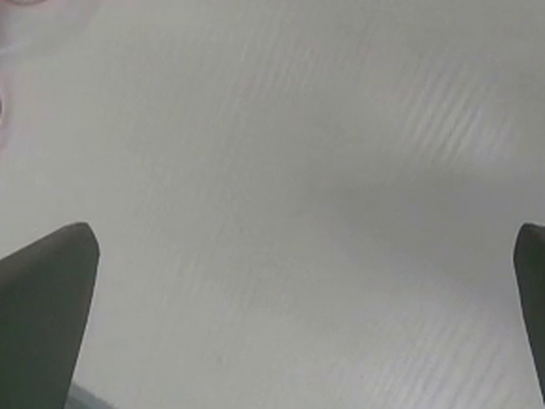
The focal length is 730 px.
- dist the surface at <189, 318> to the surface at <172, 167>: 0.07 metres
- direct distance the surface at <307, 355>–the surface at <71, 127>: 0.15 metres
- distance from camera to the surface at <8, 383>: 0.11 metres
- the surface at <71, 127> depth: 0.33 metres
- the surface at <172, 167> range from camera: 0.32 metres
